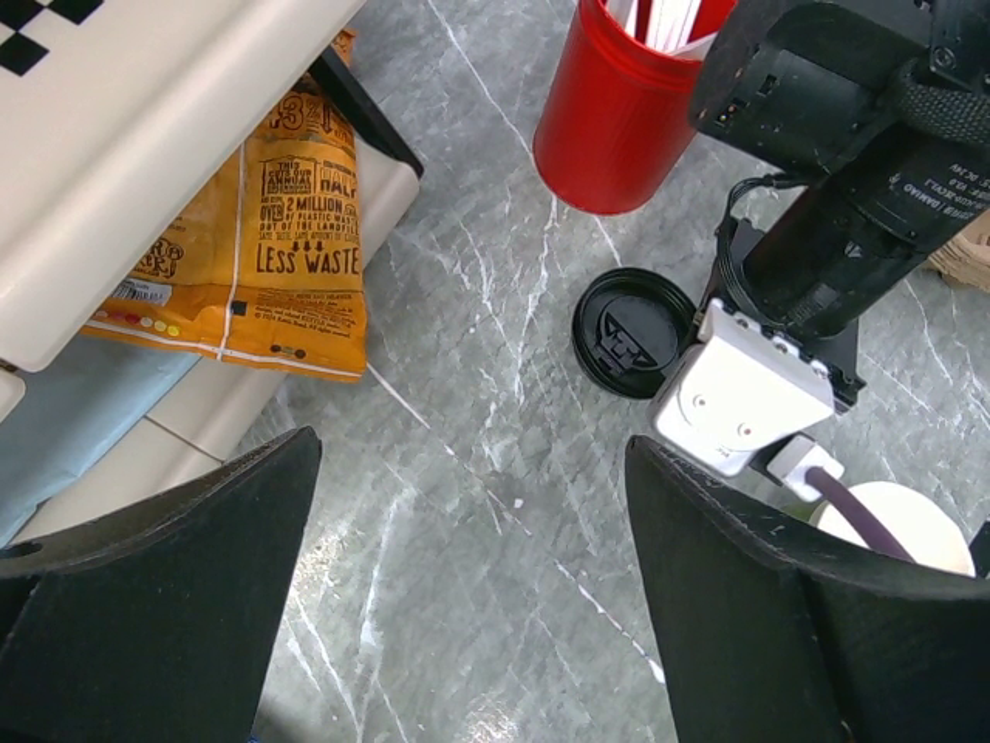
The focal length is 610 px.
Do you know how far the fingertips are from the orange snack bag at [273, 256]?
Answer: 0.258 metres
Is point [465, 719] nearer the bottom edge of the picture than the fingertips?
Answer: yes
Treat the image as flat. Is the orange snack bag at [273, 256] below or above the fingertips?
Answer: above
